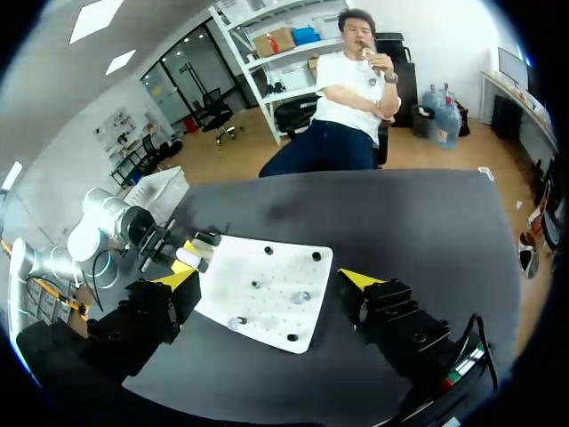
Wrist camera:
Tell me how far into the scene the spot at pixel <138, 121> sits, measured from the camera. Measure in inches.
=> roughly 121.2 in
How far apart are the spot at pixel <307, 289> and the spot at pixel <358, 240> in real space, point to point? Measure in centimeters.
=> roughly 10.7 cm
